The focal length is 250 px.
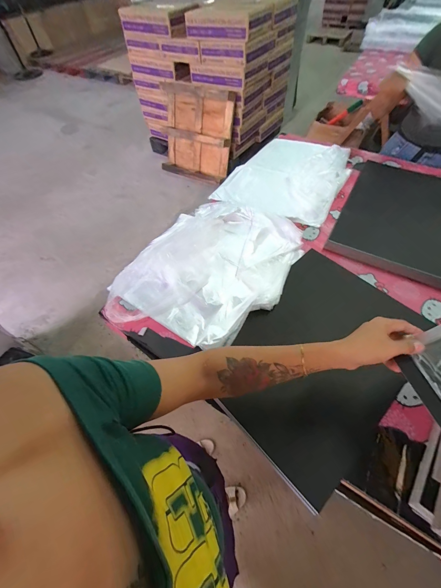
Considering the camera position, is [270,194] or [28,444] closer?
[28,444]

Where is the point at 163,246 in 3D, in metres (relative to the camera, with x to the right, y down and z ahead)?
(-0.174, -0.145, 0.777)

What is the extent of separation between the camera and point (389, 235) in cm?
126.8

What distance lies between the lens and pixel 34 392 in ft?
0.662

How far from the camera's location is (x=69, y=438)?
0.653 feet

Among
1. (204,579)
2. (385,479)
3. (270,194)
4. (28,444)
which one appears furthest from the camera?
(270,194)

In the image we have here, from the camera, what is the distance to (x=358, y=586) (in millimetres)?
1060

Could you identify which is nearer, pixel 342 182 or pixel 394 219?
pixel 342 182

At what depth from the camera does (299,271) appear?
2.655ft

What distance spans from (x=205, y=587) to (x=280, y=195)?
1090mm

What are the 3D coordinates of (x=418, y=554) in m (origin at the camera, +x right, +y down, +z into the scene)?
(0.821, 1.081, 1.049)

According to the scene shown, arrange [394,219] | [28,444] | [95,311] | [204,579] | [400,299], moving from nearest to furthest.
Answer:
1. [28,444]
2. [204,579]
3. [400,299]
4. [394,219]
5. [95,311]

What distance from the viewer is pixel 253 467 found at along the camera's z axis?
1.330 m

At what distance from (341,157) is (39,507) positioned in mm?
1365

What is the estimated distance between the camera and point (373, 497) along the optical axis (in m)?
0.479

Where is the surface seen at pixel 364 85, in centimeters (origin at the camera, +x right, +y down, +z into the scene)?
(101.8, -147.3, 178.6)

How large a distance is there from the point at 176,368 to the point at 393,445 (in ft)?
1.622

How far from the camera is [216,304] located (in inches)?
28.05

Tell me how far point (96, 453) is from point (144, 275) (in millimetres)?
603

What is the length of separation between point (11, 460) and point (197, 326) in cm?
52.1

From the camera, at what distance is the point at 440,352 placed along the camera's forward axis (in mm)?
419

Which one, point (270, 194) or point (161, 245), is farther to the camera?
point (270, 194)

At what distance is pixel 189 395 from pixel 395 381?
1.474ft
